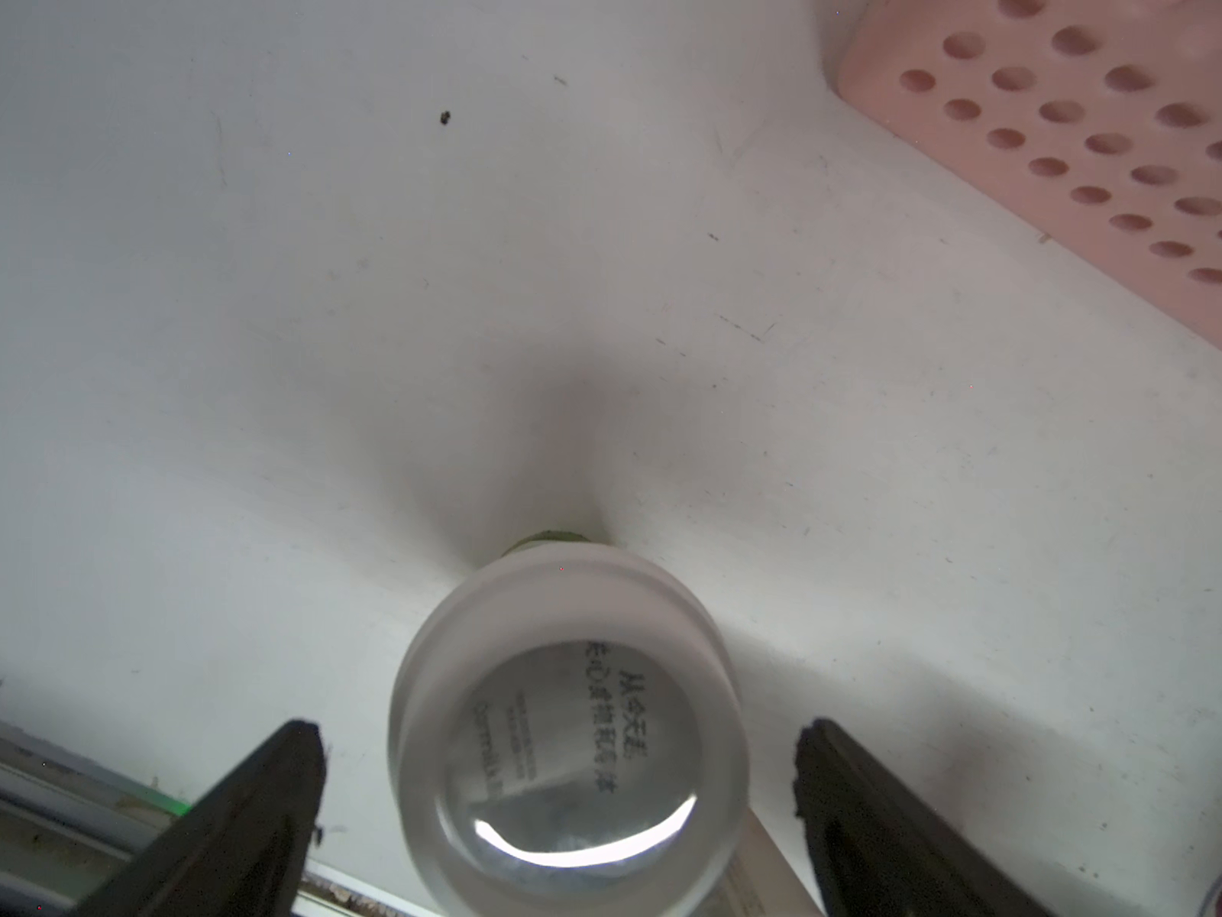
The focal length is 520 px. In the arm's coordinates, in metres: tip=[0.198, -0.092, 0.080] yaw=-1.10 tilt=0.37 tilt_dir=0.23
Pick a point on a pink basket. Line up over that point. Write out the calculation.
Pink basket: at (1116, 112)
Spot straight below the gripper: (561, 738)
Gap right in the image ≈ 0.130 m
Gap up in the image ≈ 0.117 m
Image right, in the arm's axes = (cos(yaw), sin(yaw)) = (cos(-1.10), sin(-1.10)) = (0.454, -0.891)
Image up, in the arm's axes = (-sin(yaw), cos(yaw)) = (0.891, 0.454)
Move = gap right * image right + gap up * image up = 0.130 * (0.454, -0.891) + 0.117 * (0.891, 0.454) = (0.163, -0.063) m
New position = tip + move = (0.198, -0.092) + (0.163, -0.063) = (0.361, -0.155) m
Length of the move = sqrt(0.163^2 + (-0.063)^2) = 0.175 m
Lined up to begin with (within 0.02 m)? 0.175 >= 0.02, so no
